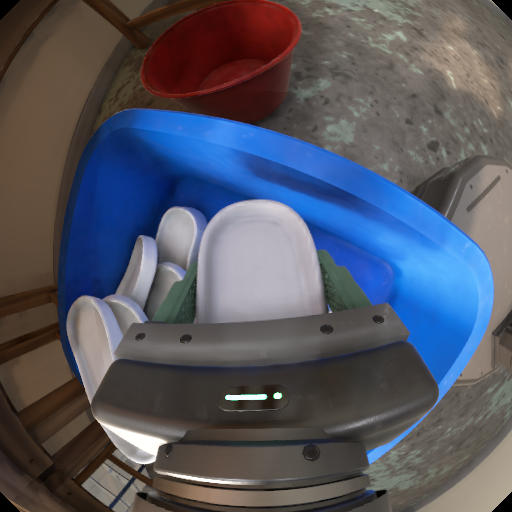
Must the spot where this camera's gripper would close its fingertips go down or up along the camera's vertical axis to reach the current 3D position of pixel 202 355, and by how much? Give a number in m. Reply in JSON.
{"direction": "down", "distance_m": 0.024}

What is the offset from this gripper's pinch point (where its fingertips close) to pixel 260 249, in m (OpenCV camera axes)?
(0.001, -0.013, -0.009)

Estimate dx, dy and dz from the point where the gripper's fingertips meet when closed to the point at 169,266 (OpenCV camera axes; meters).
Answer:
(-0.143, 0.008, 0.156)

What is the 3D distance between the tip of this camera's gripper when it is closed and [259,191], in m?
0.16

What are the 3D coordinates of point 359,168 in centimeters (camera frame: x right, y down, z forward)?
(8.1, -6.9, 14.1)

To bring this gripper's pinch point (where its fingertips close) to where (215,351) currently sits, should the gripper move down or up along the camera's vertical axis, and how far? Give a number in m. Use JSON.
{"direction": "down", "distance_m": 0.023}

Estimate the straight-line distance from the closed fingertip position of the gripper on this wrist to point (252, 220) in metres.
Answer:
0.04

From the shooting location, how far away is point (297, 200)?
245mm

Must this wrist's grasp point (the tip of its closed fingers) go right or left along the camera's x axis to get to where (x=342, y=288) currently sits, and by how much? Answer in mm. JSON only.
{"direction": "right", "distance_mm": 45}

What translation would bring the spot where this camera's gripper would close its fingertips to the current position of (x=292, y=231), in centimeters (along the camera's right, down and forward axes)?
(2.5, -2.7, -0.6)

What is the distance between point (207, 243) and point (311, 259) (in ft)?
0.24

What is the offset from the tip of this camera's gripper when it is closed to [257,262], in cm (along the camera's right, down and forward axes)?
(-0.2, -0.4, -1.4)

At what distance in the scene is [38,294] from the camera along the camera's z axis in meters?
0.50

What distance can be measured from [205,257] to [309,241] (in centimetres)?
7.3

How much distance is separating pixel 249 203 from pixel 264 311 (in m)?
0.08

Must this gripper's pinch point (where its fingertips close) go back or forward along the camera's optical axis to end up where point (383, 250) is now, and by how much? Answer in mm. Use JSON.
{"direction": "forward", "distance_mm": 105}

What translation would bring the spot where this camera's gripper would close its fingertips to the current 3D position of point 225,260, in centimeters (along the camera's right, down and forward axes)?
(-2.5, -0.5, -1.2)

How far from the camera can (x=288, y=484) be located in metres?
0.02

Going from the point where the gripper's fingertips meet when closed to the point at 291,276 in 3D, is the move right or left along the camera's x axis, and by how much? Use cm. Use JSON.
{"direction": "right", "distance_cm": 2.2}

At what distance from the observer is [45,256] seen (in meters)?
0.62
